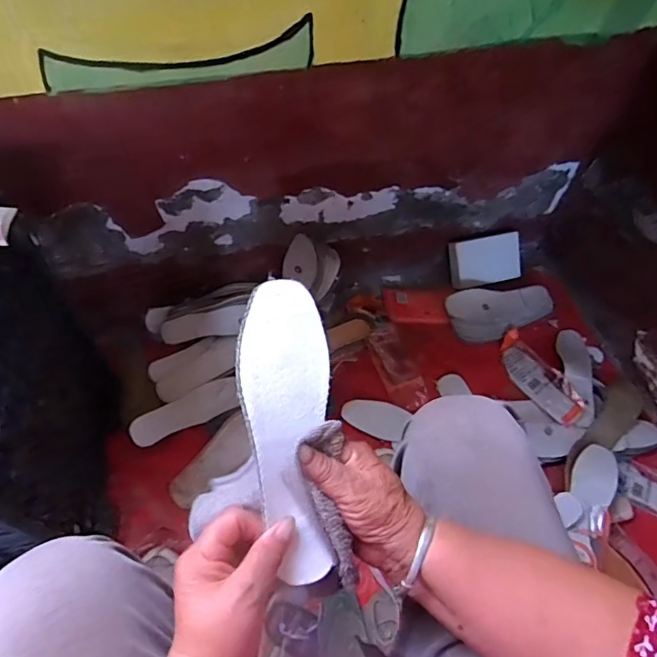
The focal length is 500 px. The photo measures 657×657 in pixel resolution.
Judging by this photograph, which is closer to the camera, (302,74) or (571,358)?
(302,74)

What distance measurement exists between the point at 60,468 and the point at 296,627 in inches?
15.99

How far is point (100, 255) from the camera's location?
2.781 feet

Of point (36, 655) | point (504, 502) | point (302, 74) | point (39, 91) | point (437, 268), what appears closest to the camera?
point (36, 655)

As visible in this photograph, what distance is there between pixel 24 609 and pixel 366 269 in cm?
88.3

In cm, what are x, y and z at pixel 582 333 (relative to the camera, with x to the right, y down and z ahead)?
(55.3, 1.0, 109.3)

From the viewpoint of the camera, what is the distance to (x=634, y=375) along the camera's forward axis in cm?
100.5

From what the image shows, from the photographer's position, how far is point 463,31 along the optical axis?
2.375ft

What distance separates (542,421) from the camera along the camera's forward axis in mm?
953

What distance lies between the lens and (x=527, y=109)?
34.33 inches

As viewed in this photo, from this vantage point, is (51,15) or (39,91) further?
(39,91)

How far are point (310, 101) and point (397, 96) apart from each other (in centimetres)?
14.0

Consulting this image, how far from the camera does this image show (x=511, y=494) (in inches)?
16.21

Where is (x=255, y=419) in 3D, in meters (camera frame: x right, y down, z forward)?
(-0.053, 0.067, 0.368)

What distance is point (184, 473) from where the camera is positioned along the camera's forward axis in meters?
0.84

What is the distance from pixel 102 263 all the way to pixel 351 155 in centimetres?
46.1

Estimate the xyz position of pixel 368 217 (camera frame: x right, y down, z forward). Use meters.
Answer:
(0.078, -0.214, 0.969)

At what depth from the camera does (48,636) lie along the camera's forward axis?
33.0 centimetres

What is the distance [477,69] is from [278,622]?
2.884 feet

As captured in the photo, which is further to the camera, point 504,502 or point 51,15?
point 51,15

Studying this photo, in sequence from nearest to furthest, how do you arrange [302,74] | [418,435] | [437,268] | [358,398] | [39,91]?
[418,435]
[39,91]
[302,74]
[358,398]
[437,268]

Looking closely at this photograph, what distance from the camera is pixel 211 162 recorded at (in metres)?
0.76

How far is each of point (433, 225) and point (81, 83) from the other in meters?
0.70
